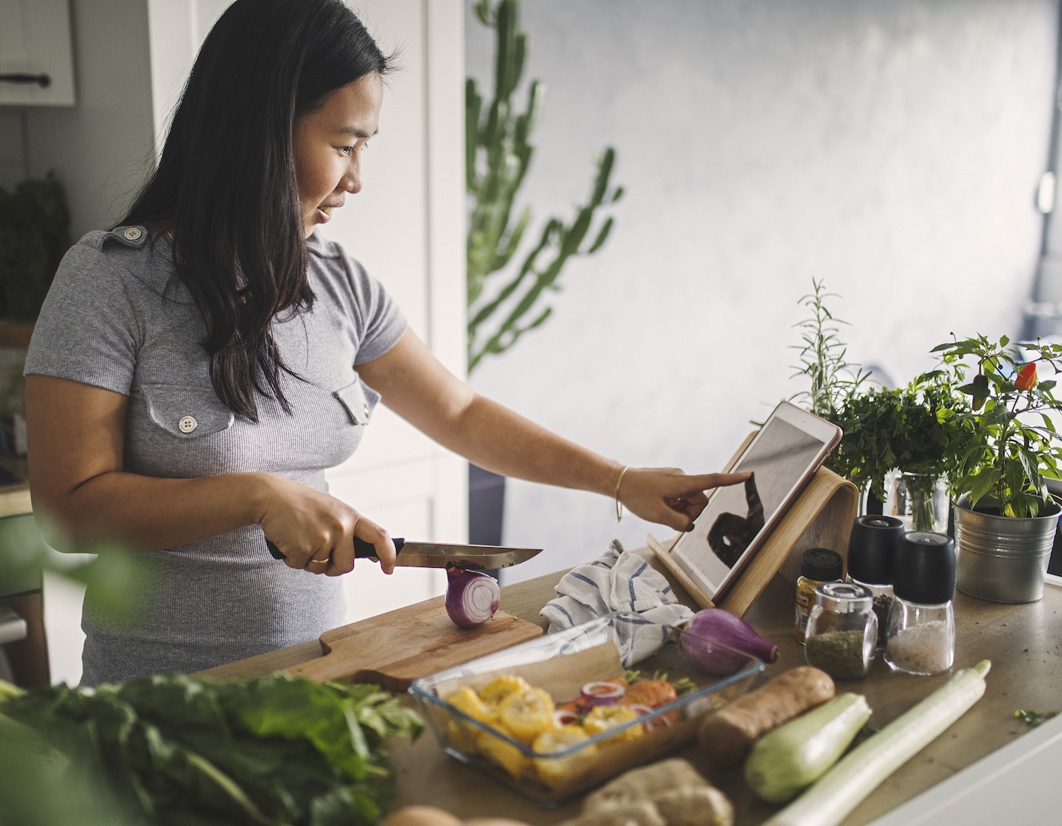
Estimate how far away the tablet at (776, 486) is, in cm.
125.2
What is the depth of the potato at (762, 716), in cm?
83.7
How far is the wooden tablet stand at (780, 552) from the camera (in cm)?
117.8
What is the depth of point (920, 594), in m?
1.033
